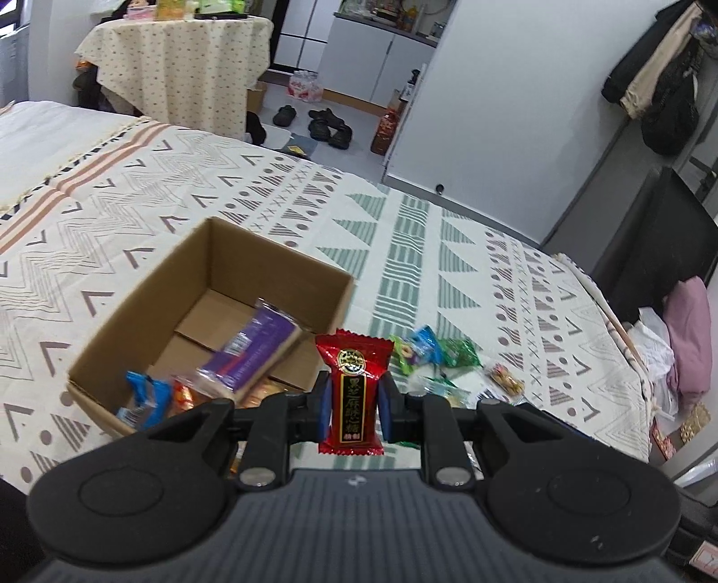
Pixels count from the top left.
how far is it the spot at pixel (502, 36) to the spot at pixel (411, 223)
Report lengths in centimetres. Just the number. 117.5
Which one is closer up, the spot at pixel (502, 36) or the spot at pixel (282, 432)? spot at pixel (282, 432)
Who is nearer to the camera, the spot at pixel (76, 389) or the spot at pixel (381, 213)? spot at pixel (76, 389)
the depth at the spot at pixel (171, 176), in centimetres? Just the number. 48.4
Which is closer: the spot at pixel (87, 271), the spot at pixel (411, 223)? spot at pixel (87, 271)
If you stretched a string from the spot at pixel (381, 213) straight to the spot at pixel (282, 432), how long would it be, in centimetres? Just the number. 52.8
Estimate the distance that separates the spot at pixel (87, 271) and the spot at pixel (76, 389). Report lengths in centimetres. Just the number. 23.6
